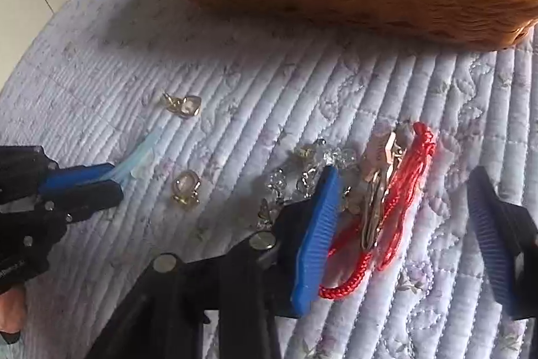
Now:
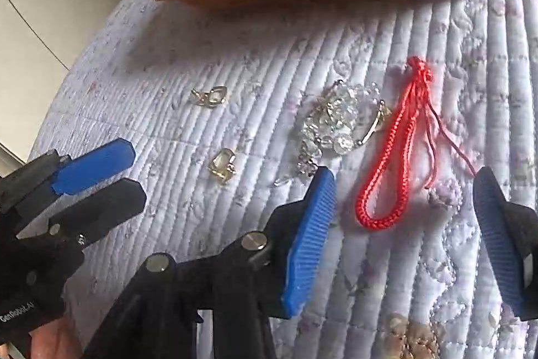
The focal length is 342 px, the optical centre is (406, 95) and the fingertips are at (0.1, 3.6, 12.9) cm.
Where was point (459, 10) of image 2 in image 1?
[464, 70]
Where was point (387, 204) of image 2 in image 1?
[355, 275]
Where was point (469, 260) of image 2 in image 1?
[429, 345]
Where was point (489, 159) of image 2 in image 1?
[466, 247]
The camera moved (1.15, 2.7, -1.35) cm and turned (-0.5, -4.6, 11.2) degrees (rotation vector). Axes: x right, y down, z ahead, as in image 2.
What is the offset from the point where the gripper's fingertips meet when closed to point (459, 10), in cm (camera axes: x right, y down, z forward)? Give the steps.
In image 1: (464, 70)
Lens distortion: small
Without the rotation = (464, 70) rotated by (0.5, 4.6, -11.2) degrees = (486, 53)
Parallax in y = 53 - 10 = 43 px
Pixels from centre = 53 - 95 = -42 px
Depth = (focal length * move down - pixels from centre * move ahead) / parallax = (342 * 2.7 - (-42) * (-1.35)) / 43 = (923.4 - 56.7) / 43 = 866.7 / 43 = 20.2 cm
Right of the camera ~ 3.2 cm
Down from the camera ~ -5.2 cm
Offset = (right, down, depth) - fingertips = (3.2, -5.2, 20.2) - (0.1, 3.6, 12.9) = (3.1, -8.8, 7.3) cm
Would the fingertips close on that exact spot? no
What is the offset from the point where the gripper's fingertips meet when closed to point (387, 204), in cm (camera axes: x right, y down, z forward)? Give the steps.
In image 1: (355, 275)
Lens distortion: too large to triangulate
Depth ~ 13.5 cm
Right of the camera ~ -0.8 cm
Down from the camera ~ 4.5 cm
Offset = (right, down, depth) - fingertips = (-0.8, 4.5, 13.5) - (0.1, 3.6, 12.9) = (-0.9, 0.9, 0.6) cm
Would the fingertips close on that exact spot? yes
